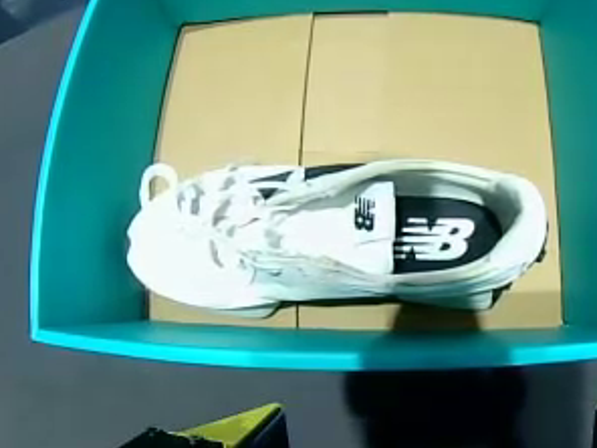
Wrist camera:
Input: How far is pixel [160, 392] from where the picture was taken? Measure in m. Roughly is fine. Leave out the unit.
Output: 0.35
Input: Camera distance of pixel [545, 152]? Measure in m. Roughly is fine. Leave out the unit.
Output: 0.31
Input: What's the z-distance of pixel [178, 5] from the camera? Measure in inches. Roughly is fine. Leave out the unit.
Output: 15
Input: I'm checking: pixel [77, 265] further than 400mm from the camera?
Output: no
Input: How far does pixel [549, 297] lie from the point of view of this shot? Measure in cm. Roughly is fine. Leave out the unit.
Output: 29
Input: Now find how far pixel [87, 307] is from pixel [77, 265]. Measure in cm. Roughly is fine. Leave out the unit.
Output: 3
